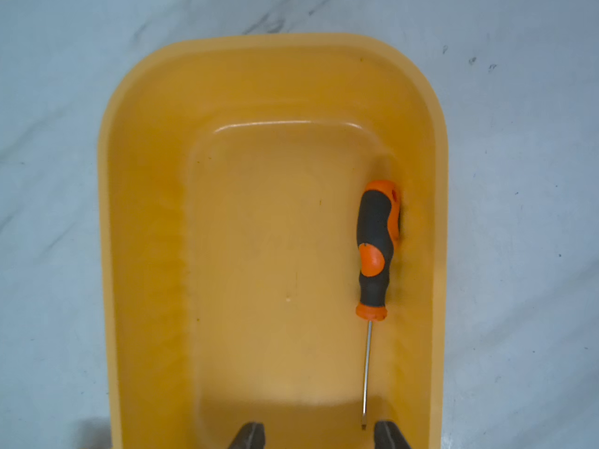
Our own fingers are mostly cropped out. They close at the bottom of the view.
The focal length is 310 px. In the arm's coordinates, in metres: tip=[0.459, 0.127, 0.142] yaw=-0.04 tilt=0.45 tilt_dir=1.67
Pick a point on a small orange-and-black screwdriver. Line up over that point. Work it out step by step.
Small orange-and-black screwdriver: pixel (376, 243)
Going straight down, the gripper lands at: (332, 340)
Error right in the image ≈ 0.025 m
Error up in the image ≈ 0.058 m
Image right, in the arm's axes = (cos(yaw), sin(yaw)) = (cos(-0.04), sin(-0.04)) = (0.999, -0.040)
Image up, in the arm's axes = (-sin(yaw), cos(yaw)) = (0.040, 0.999)
Move = error right × image right + error up × image up = 0.025 × (0.999, -0.040) + 0.058 × (0.040, 0.999) = (0.027, 0.057) m
Goal = tip + move = (0.459, 0.127) + (0.027, 0.057) = (0.486, 0.184) m
Distance to move = √(0.027² + 0.057²) = 0.063 m
Lined up already (within 0.02 m)? 0.063 ≥ 0.02, so no
